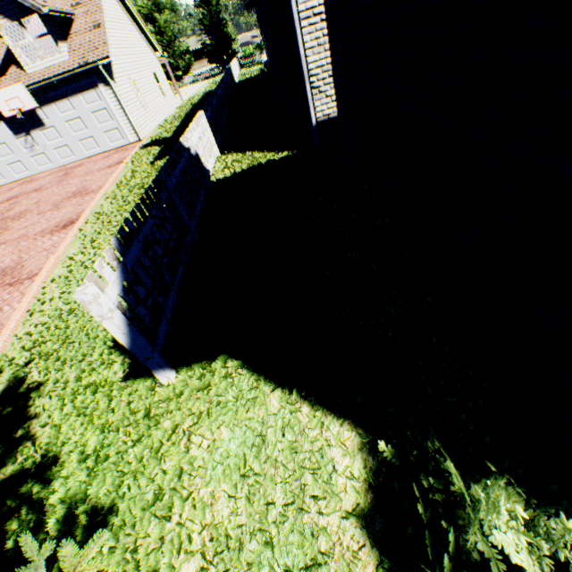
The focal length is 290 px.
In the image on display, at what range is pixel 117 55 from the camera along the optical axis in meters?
14.9

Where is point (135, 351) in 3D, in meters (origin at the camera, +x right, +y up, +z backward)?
(-1.46, -0.64, -2.77)

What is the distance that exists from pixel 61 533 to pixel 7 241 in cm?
984

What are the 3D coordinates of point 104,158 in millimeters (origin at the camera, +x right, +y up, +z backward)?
(-9350, 6547, -14703)

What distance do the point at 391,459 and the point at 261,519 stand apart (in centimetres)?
115

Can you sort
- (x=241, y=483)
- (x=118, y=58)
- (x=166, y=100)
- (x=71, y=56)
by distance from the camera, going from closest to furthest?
(x=241, y=483) < (x=71, y=56) < (x=118, y=58) < (x=166, y=100)

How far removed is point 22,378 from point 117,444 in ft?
10.4

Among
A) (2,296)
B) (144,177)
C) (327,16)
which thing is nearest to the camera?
(327,16)

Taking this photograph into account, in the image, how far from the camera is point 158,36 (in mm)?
40500

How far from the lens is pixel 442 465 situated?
181 centimetres

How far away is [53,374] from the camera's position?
468 cm

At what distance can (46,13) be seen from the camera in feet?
39.1

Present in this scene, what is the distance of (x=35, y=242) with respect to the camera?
27.4ft

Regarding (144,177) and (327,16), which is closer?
(327,16)

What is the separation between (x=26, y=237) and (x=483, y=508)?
473 inches

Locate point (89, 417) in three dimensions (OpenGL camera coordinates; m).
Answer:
(-2.30, -1.54, -3.35)

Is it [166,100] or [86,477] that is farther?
[166,100]

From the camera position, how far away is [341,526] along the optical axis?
6.97 ft

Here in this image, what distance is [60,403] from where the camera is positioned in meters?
4.06

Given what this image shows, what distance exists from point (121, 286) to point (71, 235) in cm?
699

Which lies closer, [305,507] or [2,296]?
[305,507]

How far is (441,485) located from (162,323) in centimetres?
298

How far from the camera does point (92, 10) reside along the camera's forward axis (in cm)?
1354
